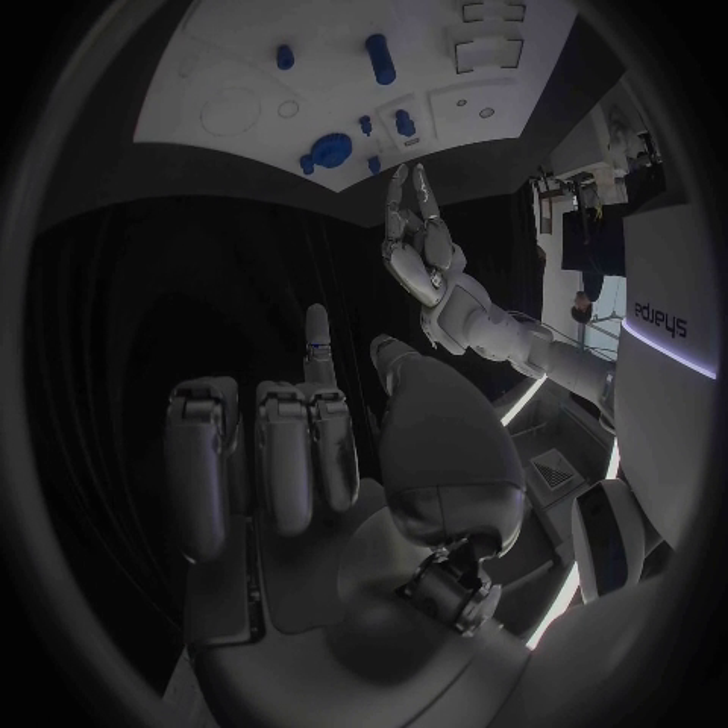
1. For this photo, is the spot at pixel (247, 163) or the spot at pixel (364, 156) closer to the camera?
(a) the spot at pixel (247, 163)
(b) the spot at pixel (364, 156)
a
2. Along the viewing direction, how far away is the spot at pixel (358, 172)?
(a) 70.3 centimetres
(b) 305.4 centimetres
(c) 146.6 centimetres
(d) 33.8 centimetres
d
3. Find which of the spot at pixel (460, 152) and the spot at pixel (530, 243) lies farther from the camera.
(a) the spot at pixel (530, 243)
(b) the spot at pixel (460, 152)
a
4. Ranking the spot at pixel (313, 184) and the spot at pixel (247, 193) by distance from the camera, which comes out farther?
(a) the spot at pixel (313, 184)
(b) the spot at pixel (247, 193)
a
